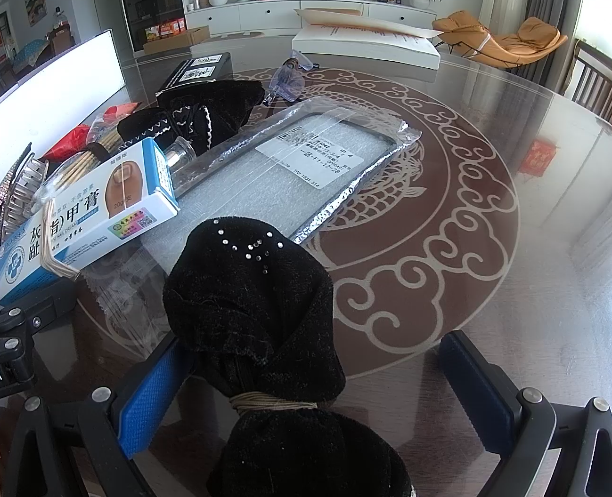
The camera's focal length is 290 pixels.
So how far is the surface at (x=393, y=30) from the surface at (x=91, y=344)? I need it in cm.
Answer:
51.6 cm
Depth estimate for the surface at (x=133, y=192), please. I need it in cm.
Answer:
11.4 cm
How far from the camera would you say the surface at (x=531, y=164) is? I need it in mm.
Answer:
192 mm
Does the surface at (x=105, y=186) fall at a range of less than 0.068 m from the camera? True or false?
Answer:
false
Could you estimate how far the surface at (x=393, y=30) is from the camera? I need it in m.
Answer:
0.346 m
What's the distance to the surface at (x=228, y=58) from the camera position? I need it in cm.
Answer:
25.3 cm
